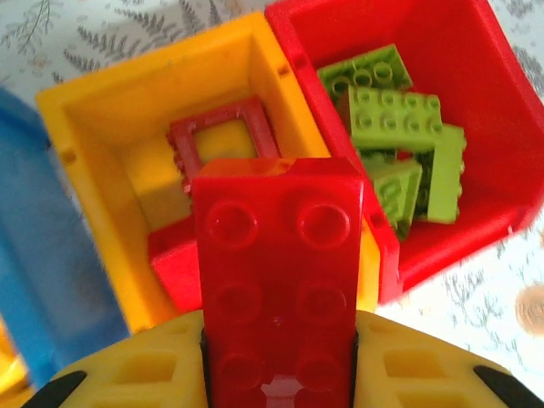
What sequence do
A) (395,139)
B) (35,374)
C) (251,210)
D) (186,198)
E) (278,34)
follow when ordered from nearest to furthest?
(251,210) < (35,374) < (278,34) < (395,139) < (186,198)

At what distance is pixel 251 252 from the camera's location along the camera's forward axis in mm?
67

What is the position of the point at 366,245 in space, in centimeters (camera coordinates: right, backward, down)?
(4.6, -17.3, 2.0)

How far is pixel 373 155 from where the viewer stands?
9.01 inches

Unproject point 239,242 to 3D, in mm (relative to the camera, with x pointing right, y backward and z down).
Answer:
(-6, -66, 7)

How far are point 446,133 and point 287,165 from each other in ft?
0.642

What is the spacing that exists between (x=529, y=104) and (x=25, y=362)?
261mm

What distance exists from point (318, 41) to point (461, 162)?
4.77 inches

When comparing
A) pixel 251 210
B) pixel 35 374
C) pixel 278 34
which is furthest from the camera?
pixel 278 34

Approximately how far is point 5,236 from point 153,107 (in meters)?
0.105

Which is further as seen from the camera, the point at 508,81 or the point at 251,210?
the point at 508,81

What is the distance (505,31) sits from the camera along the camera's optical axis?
28.4 centimetres

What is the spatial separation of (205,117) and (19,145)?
0.102 metres

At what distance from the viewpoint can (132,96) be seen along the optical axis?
0.185 meters

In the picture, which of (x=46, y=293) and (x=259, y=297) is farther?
(x=46, y=293)

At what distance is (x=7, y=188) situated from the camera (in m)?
0.152

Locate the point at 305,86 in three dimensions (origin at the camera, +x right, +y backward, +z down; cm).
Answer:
(1.7, -17.8, -5.9)

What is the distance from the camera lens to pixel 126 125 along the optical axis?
20.9 centimetres

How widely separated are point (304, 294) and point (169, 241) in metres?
0.139

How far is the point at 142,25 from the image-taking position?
0.252m

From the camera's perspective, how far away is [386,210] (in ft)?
0.739

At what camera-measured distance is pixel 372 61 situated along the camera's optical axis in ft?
0.802

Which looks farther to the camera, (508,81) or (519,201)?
(519,201)
